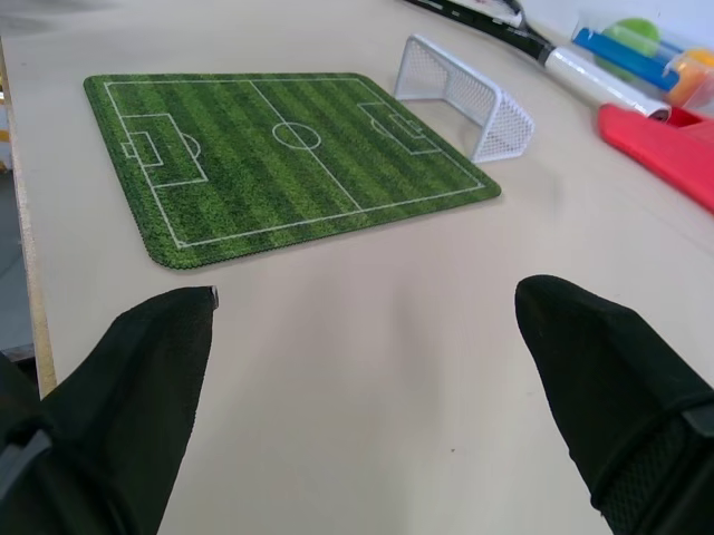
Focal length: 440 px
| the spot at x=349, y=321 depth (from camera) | 7.6 inches |
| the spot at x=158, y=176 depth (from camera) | 9.3 inches |
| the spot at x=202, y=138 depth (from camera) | 10.6 inches |
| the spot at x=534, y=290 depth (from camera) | 3.7 inches |
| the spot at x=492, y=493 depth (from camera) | 5.9 inches |
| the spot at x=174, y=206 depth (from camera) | 8.7 inches |
